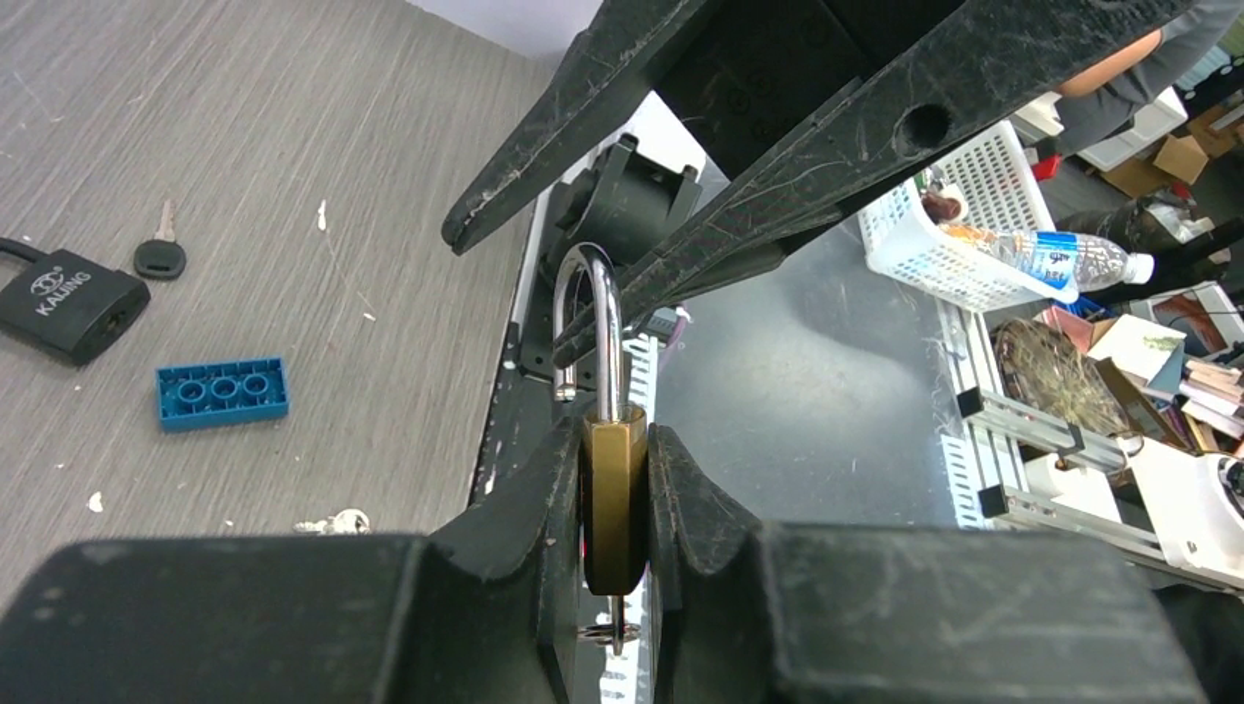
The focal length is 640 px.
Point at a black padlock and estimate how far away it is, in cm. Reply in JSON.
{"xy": [65, 301], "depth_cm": 34.3}
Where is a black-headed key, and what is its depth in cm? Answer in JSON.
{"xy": [157, 258], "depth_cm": 39.6}
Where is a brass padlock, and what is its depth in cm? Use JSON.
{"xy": [615, 515], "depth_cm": 11.1}
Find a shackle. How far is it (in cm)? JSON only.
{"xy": [610, 361], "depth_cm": 11.8}
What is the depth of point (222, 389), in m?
0.371
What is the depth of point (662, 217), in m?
0.425
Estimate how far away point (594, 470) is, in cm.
11.2
